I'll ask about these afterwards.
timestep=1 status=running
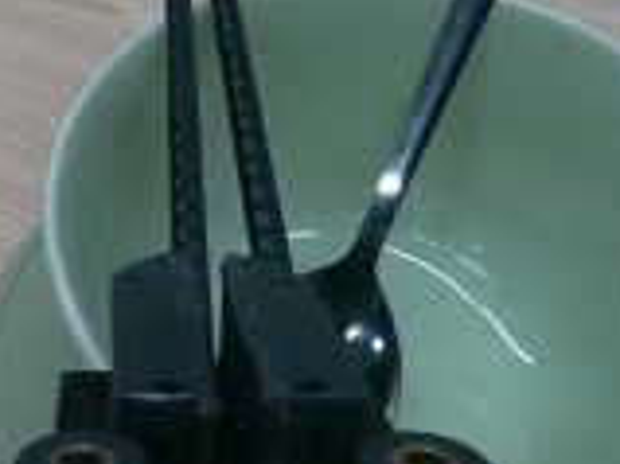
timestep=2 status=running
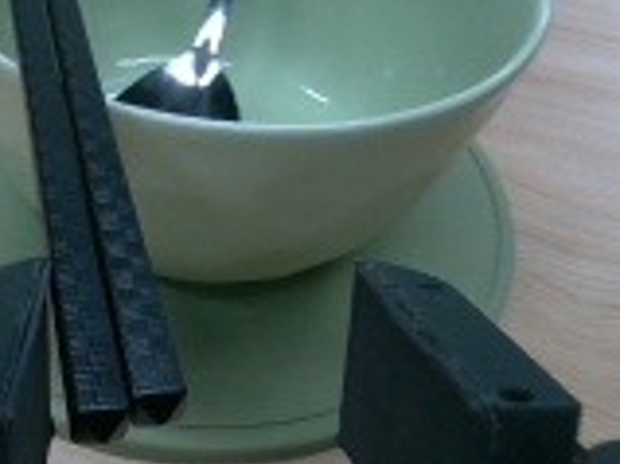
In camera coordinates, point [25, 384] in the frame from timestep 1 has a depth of 17.7 centimetres.
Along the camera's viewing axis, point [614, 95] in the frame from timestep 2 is 28.1 centimetres out.
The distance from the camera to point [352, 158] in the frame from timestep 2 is 13.9 centimetres.
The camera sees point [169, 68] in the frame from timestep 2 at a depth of 19.7 centimetres.
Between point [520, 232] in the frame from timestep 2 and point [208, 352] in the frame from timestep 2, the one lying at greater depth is point [520, 232] in the frame from timestep 2.
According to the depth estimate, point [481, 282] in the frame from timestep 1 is 19.9 centimetres from the camera.
